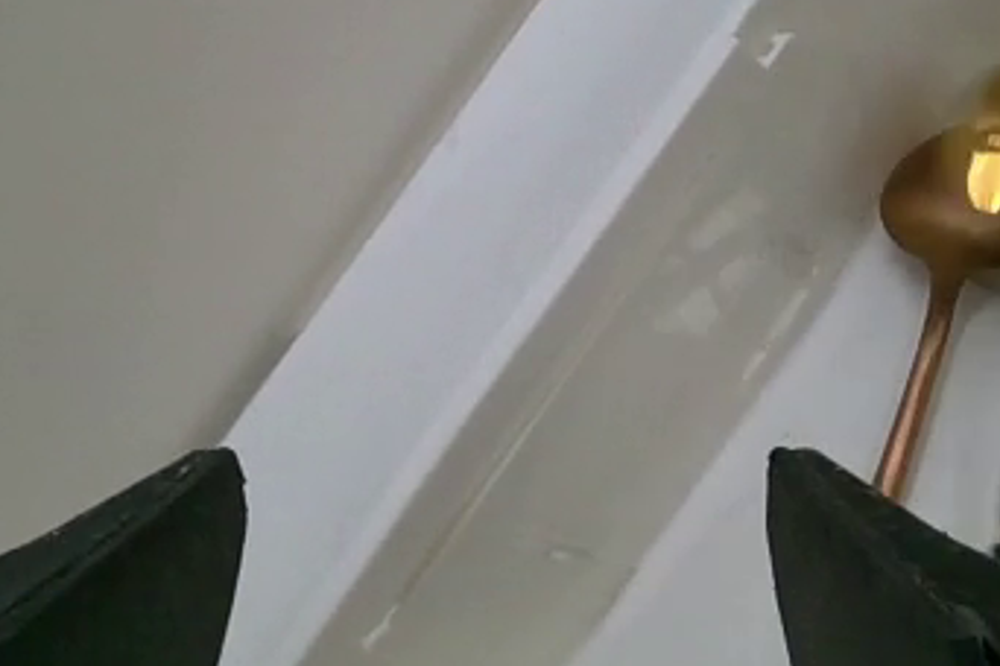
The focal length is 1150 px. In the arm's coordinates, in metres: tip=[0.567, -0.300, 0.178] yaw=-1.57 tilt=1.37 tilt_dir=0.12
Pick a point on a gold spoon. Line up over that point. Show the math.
Gold spoon: pixel (925, 208)
Spot straight below the gripper: (852, 648)
Offset right in the picture ~ 0.037 m
Offset up in the picture ~ 0.092 m
Picture right, in the arm's axes = (cos(yaw), sin(yaw)) = (cos(-1.57), sin(-1.57)) = (0.001, -1.000)
Picture up, in the arm's axes = (-sin(yaw), cos(yaw)) = (1.000, 0.001)
Move = offset right * picture right + offset up * picture up = 0.037 * (0.001, -1.000) + 0.092 * (1.000, 0.001) = (0.092, -0.037) m
Goal = tip + move = (0.567, -0.300) + (0.092, -0.037) = (0.659, -0.337) m
Distance to move = sqrt(0.092**2 + (-0.037)**2) = 0.099 m
Lined up before moving (within 0.02 m)? 0.099 >= 0.02, so no
